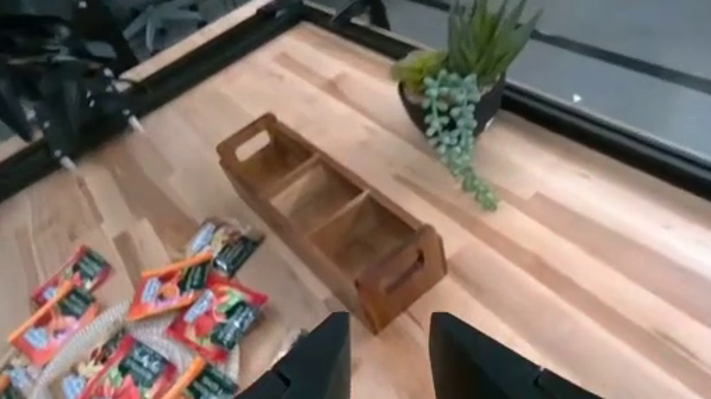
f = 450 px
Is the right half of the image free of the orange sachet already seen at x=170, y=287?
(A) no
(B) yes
B

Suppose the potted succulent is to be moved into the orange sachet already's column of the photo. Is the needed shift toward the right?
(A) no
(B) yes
A

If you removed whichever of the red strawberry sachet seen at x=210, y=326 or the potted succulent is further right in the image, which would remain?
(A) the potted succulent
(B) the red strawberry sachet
B

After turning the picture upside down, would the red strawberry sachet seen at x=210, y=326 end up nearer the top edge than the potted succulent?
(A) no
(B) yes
B

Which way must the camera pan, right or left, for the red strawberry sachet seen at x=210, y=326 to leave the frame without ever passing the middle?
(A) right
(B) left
A

